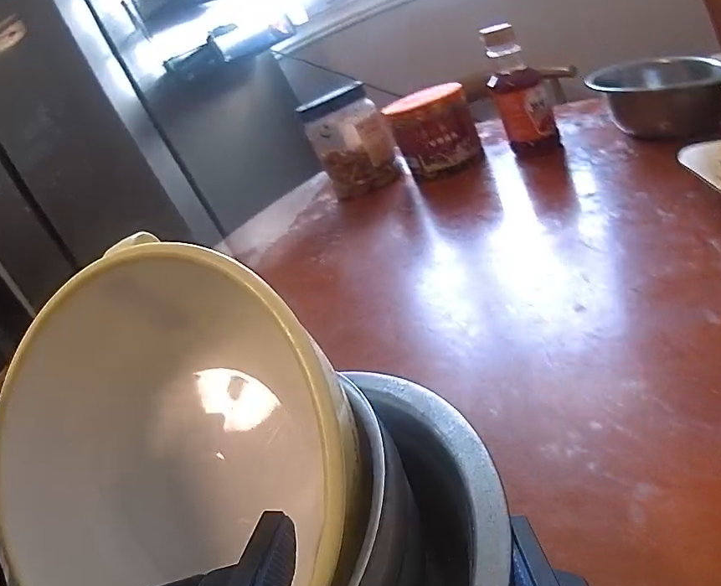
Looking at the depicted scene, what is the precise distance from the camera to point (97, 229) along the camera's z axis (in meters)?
1.167

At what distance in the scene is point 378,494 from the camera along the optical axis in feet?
0.346

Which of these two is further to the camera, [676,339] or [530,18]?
[530,18]

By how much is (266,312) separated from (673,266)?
0.923ft

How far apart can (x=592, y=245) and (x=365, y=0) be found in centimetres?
124.4

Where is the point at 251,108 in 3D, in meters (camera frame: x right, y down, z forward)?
(-0.291, -0.499, 1.303)

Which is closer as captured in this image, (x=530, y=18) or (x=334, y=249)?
(x=334, y=249)

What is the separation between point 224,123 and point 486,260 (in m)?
1.002

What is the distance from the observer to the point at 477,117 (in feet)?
4.223

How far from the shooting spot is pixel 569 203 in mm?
416

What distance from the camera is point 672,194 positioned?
0.361m

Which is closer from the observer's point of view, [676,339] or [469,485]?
[469,485]

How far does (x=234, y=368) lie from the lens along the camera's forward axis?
0.485ft

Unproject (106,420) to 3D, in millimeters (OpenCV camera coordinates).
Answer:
(-78, 35, 141)

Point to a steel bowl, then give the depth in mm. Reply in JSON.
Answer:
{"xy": [386, 488], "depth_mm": 108}

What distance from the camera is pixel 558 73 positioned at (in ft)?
3.812

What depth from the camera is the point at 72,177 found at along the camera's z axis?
1.084 metres

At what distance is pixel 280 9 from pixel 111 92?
575 mm
